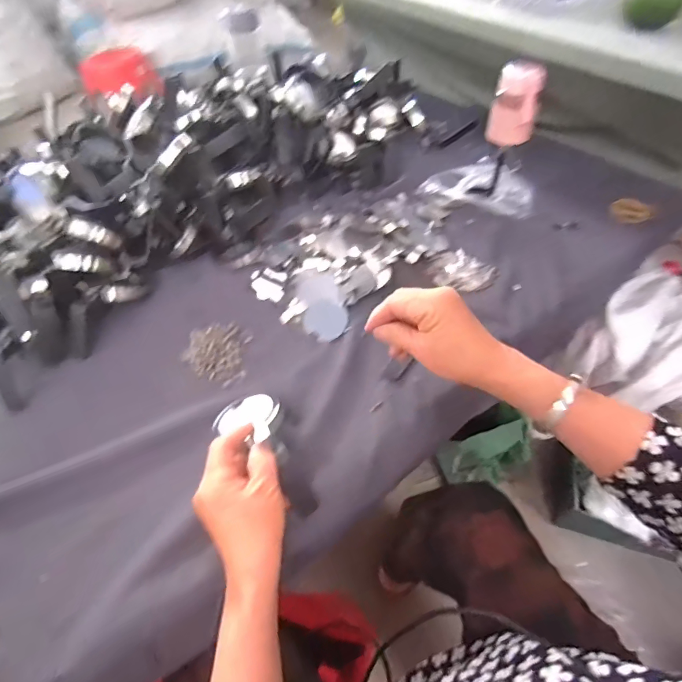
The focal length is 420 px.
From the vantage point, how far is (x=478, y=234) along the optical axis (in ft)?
2.006

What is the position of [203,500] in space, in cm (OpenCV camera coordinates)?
(-11.0, 12.8, 33.1)

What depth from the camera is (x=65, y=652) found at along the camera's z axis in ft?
1.050

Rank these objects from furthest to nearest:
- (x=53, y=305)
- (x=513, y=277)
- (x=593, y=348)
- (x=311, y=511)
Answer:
(x=593, y=348), (x=513, y=277), (x=53, y=305), (x=311, y=511)

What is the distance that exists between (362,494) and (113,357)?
35.3cm

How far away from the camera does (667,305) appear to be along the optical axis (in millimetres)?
634

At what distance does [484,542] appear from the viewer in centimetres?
42.5

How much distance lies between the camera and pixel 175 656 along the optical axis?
342mm

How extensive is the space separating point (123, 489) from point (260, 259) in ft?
1.129

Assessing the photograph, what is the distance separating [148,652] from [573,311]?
1.835 ft

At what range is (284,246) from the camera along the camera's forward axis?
0.612 meters

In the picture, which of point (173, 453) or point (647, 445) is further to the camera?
point (173, 453)

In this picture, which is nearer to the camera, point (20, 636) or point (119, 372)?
point (20, 636)

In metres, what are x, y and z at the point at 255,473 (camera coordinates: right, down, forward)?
(-0.072, 0.111, 0.348)

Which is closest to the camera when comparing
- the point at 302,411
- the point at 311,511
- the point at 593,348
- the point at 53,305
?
the point at 311,511

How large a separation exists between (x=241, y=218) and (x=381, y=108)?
36.2cm

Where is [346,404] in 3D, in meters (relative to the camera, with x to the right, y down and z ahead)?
(0.006, 0.069, 0.450)

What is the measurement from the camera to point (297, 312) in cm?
53.5

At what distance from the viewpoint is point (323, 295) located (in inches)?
21.20

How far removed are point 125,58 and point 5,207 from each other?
68.90 inches

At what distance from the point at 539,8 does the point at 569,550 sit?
90.5 cm

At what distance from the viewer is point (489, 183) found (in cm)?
61.3

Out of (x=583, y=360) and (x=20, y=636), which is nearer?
(x=20, y=636)
